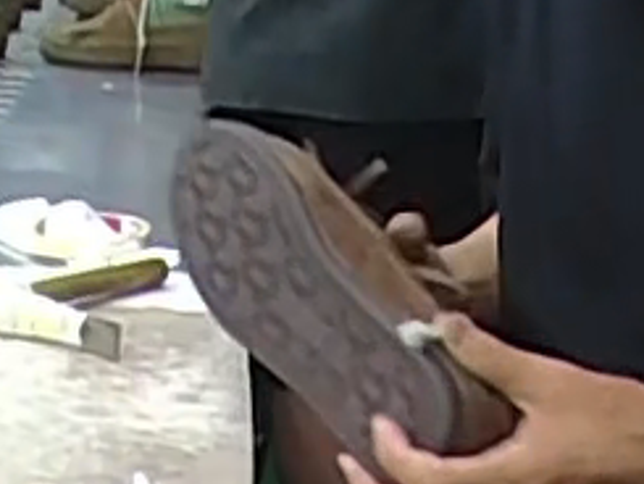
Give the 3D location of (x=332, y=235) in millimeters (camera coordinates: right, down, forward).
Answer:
(5, -3, 759)

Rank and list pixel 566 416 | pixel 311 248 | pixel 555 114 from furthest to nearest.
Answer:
1. pixel 555 114
2. pixel 311 248
3. pixel 566 416

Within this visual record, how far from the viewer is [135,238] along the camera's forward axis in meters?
1.11

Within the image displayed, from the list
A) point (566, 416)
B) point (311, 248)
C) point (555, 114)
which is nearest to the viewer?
point (566, 416)

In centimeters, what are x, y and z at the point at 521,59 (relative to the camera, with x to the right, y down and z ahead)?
(11.1, -10.2, 87.1)

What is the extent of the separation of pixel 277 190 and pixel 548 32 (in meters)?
0.16

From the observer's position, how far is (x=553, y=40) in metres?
0.81

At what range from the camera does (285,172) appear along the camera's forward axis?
0.78 metres

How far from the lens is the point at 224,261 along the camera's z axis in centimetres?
79.1

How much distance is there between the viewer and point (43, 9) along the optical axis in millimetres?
2815

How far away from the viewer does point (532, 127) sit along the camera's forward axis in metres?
0.88

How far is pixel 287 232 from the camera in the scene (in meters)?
0.77

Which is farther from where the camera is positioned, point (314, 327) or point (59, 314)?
point (59, 314)

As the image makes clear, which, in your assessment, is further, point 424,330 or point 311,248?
point 311,248

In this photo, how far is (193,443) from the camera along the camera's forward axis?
0.77 meters

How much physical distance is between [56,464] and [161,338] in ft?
0.63

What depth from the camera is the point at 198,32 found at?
1946mm

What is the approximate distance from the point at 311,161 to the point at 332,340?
108 millimetres

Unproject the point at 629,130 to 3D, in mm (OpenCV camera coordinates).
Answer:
(165, -60, 847)

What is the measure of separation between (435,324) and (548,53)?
0.19 m

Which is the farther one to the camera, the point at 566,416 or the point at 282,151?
the point at 282,151

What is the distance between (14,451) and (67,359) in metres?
0.12

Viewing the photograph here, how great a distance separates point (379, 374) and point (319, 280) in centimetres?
7.1
